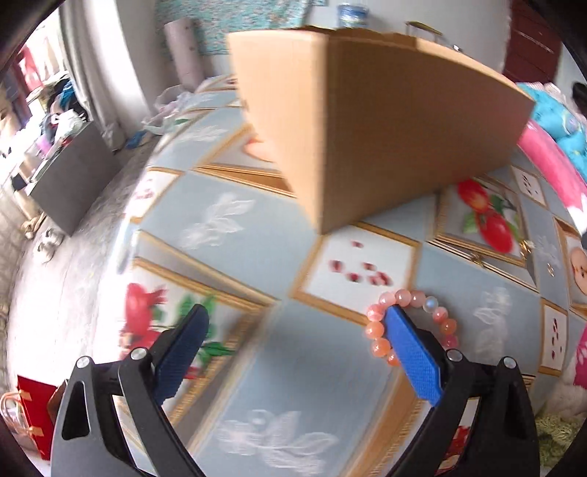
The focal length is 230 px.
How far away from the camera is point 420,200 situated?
0.158 metres

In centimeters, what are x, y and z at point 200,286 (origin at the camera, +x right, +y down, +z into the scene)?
(-5.8, 2.5, 13.1)

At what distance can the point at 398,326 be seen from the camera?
0.094m

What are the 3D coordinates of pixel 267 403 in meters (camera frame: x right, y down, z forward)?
(-0.013, 0.080, 0.095)

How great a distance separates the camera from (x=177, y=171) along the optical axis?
19.5cm

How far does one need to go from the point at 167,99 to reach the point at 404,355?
71.74 inches

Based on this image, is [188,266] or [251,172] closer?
[188,266]

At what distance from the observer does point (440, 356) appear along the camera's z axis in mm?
63

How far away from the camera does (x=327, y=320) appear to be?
0.118 meters

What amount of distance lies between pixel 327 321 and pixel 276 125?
0.419ft

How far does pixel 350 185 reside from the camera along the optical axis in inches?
4.44

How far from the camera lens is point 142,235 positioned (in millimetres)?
156

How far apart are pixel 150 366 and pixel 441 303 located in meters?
0.154

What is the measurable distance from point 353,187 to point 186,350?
114 mm

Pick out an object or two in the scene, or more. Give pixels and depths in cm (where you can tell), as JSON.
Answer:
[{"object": "fruit-patterned tablecloth", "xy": [279, 352], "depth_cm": 11.0}, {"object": "grey cabinet", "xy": [73, 176]}]

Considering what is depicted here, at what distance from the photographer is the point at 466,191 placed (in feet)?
0.534

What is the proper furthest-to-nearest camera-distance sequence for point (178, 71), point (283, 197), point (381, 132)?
point (178, 71), point (283, 197), point (381, 132)

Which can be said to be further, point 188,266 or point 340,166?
point 188,266
